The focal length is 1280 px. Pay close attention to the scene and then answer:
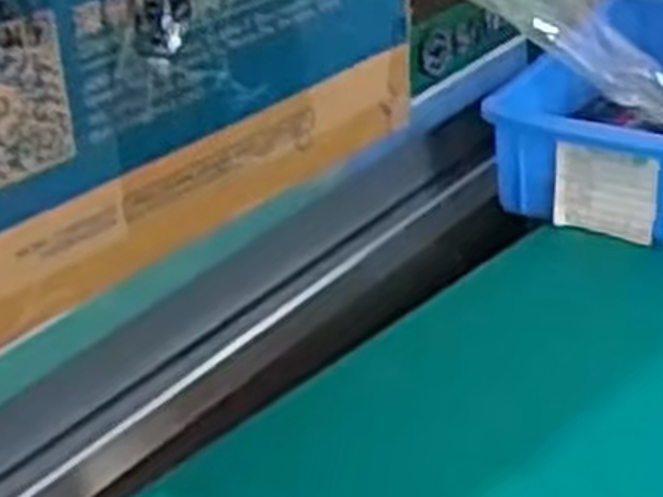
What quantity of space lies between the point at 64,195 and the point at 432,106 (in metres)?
0.377

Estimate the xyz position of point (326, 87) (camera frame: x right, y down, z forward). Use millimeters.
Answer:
(-2, -72, 573)

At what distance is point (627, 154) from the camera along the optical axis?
0.748m

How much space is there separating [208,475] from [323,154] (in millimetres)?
160

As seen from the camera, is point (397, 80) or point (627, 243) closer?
point (397, 80)

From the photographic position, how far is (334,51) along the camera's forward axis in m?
0.568

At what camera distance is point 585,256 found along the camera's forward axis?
2.466 feet

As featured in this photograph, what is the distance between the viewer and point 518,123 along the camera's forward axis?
0.778 m

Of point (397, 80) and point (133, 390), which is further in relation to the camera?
point (133, 390)

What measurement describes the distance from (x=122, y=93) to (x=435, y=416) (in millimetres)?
244

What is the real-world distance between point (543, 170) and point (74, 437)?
32.4cm

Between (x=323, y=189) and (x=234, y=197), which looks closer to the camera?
(x=234, y=197)

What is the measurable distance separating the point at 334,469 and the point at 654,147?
11.11 inches

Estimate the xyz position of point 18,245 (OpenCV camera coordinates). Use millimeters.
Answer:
(-110, -1, 473)

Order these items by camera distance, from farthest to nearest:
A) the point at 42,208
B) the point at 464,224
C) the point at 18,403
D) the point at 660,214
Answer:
the point at 464,224, the point at 660,214, the point at 18,403, the point at 42,208

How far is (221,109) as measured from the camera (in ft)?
1.727

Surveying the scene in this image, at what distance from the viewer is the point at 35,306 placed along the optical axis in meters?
0.493

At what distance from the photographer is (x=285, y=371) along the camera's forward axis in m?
0.742

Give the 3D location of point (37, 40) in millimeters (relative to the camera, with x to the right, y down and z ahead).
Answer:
(-99, -71, 450)

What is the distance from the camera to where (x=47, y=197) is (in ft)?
1.559

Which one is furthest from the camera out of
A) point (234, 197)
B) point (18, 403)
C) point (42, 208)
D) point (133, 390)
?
point (133, 390)

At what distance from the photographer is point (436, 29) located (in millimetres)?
785

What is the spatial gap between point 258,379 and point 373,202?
14.5 cm
